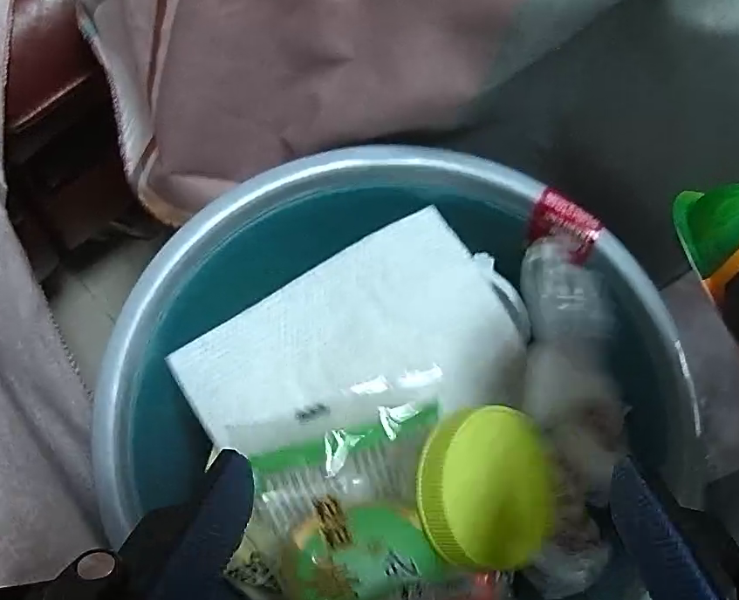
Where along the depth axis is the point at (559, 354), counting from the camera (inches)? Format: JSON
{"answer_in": 8.0}
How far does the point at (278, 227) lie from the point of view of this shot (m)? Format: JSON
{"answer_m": 0.221}
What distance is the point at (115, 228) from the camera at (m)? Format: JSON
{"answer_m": 0.622}
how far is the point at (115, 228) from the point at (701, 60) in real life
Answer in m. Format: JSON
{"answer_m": 0.644}
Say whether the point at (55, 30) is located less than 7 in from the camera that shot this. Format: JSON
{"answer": false}
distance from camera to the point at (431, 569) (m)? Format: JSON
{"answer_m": 0.150}
